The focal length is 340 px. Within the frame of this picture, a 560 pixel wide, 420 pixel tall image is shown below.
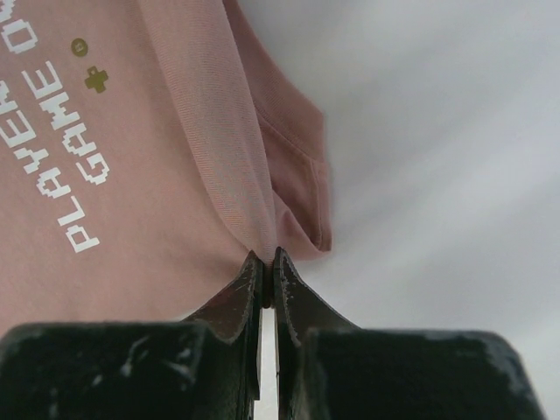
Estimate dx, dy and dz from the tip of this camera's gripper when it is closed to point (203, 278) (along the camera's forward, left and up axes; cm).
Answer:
(2.1, 3.4, -1.2)

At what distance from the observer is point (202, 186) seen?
159 mm

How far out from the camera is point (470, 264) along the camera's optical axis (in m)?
0.203

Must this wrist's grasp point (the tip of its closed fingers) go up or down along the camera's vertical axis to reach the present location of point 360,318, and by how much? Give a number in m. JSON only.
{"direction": "down", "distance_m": 0.043}

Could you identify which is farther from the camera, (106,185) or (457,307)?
(457,307)

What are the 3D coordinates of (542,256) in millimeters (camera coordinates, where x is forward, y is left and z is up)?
(205, -159, -27)

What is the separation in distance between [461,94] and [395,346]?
0.193 meters

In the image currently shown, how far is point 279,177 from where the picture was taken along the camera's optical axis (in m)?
0.174

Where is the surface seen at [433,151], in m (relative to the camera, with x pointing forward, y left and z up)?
(0.190, -0.086, 0.034)

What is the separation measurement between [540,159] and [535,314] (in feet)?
0.315

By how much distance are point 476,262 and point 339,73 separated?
13.6 centimetres

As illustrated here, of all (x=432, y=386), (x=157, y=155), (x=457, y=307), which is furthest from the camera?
(x=457, y=307)

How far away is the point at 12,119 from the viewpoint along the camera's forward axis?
155 mm

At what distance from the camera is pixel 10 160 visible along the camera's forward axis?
6.24 inches

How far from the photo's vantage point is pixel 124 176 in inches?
6.34

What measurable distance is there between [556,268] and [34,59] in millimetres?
300

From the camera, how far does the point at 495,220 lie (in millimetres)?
199

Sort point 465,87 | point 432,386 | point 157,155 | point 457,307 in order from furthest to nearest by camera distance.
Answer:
point 457,307 > point 465,87 > point 157,155 > point 432,386

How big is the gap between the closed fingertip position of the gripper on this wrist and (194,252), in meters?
0.042

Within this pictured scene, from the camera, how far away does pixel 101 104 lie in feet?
0.507

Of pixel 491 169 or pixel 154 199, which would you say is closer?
pixel 154 199

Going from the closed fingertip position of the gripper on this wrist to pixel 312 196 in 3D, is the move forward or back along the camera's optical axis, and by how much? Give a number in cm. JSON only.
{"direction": "forward", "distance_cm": 3.1}

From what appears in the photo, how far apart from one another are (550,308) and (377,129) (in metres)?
0.158

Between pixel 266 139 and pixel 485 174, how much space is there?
127 millimetres

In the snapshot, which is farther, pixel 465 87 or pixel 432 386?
pixel 465 87

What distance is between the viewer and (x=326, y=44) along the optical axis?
0.178 meters

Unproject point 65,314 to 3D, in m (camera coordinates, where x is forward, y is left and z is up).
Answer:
(0.173, 0.110, -0.052)
